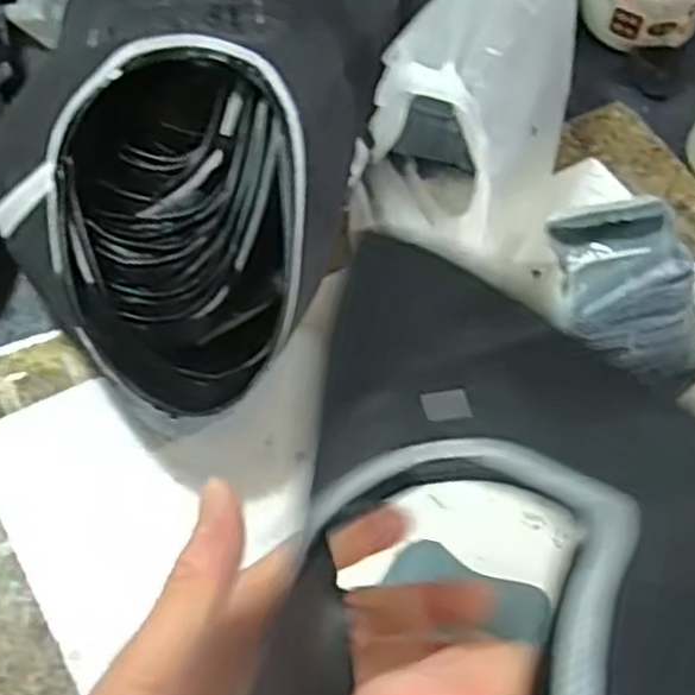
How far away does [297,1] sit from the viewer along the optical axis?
0.437 m

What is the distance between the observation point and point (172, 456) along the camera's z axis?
428 millimetres

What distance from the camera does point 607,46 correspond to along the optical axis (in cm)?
62.0

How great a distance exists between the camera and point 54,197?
0.414 metres

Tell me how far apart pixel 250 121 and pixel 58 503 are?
0.668 feet

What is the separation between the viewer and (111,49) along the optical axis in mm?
437

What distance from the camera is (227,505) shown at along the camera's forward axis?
245mm

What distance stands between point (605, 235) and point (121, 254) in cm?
23.2

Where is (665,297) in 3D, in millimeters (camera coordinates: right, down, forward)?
(148, -22, 409)

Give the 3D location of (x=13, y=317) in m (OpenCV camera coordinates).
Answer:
(-0.185, -0.015, 0.489)

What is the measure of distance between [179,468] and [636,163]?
0.329 m

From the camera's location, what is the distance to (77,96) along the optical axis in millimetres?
432

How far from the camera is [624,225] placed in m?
0.432

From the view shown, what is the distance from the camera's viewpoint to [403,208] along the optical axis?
503 millimetres

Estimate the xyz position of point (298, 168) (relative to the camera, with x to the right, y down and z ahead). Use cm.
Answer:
(-2.3, -8.4, 42.6)

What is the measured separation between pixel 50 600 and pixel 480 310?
251 mm

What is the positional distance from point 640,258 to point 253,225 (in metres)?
0.181
